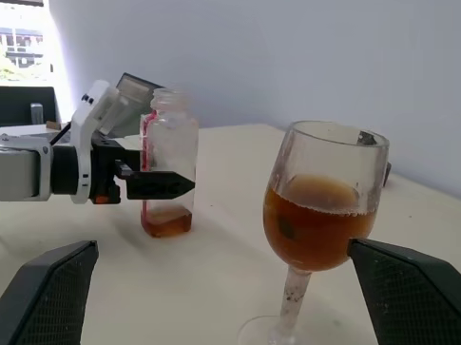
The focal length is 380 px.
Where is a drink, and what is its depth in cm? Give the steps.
Location: (310, 221)
Endpoints: (279, 255), (343, 183)
Size in the image = sqrt((343 - 279)^2 + (255 - 183)^2) = 96 px
True size: about 6.3 cm
Distance from the camera = focal length * true size / size in the image = 380 * 6.3 / 96 = 24.9 cm
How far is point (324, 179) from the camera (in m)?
0.223
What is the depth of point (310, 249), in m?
0.236
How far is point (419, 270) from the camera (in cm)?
7.4
